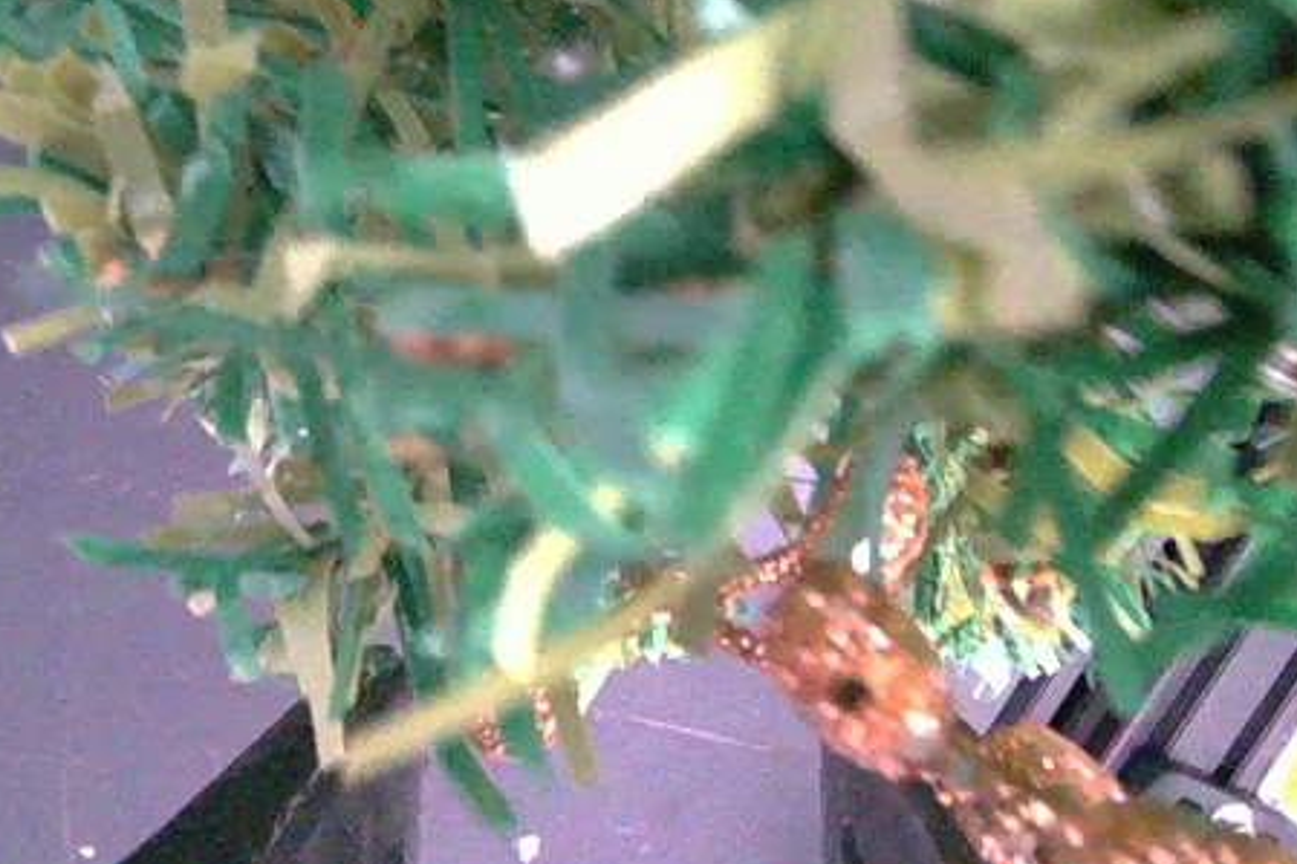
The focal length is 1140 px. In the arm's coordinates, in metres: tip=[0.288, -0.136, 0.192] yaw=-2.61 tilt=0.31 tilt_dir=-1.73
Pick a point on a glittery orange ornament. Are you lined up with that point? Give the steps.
Glittery orange ornament: at (868, 677)
Spot straight below the gripper: (489, 296)
Gap right in the image ≈ 0.010 m
Gap up in the image ≈ 0.016 m (measured parallel to the ground, though from here the point appears below the landing spot)
Image right, in the arm's axes = (cos(yaw), sin(yaw)) = (cos(-2.61), sin(-2.61)) = (-0.862, -0.507)
Image up, in the arm's axes = (-sin(yaw), cos(yaw)) = (0.507, -0.862)
Move = gap right × image right + gap up × image up = 0.010 × (-0.862, -0.507) + 0.016 × (0.507, -0.862) = (-0.001, -0.019) m
New position = tip + move = (0.288, -0.136) + (-0.001, -0.019) = (0.287, -0.155) m
Distance to move = √((-0.001)² + (-0.019)²) = 0.019 m
Lined up (within 0.02 m)? 0.019 < 0.02, so yes
